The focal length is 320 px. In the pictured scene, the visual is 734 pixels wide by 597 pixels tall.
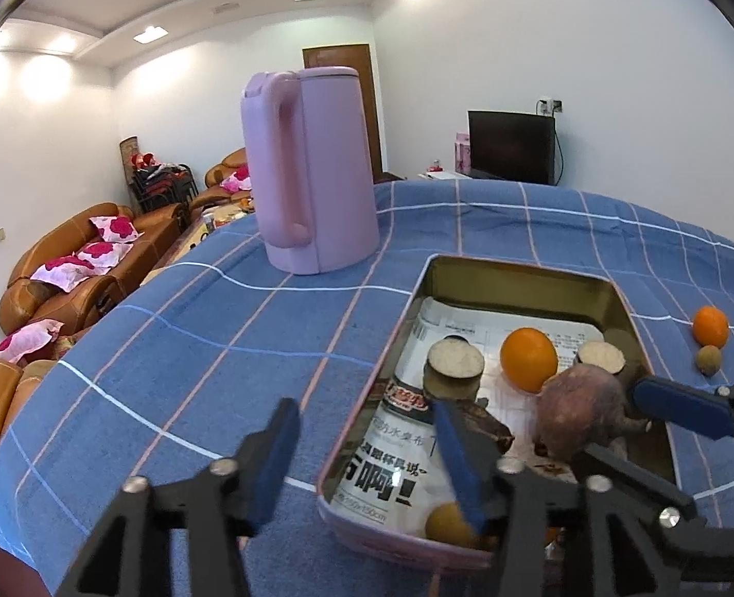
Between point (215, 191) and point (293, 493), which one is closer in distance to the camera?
point (293, 493)

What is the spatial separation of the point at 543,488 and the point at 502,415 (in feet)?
0.34

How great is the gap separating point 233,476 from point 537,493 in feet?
0.26

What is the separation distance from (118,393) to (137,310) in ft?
0.32

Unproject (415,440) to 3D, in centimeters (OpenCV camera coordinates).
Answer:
(2.6, 7.4, 15.2)

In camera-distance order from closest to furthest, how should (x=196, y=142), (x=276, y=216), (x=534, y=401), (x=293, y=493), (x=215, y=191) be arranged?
(x=293, y=493) → (x=534, y=401) → (x=276, y=216) → (x=215, y=191) → (x=196, y=142)

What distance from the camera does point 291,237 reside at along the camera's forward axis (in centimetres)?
26.9

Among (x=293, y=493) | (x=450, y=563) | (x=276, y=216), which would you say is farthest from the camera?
(x=276, y=216)

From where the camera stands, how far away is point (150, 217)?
2.60 meters

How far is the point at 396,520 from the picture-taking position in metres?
0.12

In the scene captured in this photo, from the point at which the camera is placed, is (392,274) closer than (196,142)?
Yes

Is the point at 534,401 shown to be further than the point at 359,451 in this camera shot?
Yes

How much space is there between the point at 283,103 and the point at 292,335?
0.20 m

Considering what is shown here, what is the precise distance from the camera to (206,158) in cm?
341.4

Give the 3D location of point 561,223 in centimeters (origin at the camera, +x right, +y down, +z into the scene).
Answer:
(24.6, -10.0, 33.7)

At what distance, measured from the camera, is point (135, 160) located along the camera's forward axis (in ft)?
9.18

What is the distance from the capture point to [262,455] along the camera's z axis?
8.2 cm

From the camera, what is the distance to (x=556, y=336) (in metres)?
0.21

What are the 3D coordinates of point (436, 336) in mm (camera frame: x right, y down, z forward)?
(50, 27, 221)

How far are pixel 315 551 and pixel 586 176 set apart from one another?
175.5 centimetres

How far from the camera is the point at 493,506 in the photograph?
60mm

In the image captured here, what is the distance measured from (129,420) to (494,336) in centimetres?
27.2

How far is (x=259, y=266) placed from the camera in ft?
1.15
